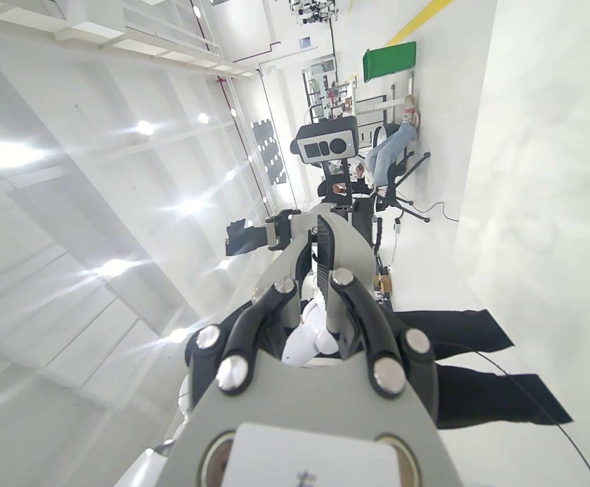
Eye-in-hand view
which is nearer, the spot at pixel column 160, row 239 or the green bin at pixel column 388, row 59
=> green bin at pixel column 388, row 59
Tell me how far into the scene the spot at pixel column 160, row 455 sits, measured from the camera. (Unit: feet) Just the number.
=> 1.0
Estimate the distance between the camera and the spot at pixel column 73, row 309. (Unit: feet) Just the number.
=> 9.3
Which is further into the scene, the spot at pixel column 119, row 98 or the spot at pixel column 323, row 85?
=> spot at pixel column 323, row 85
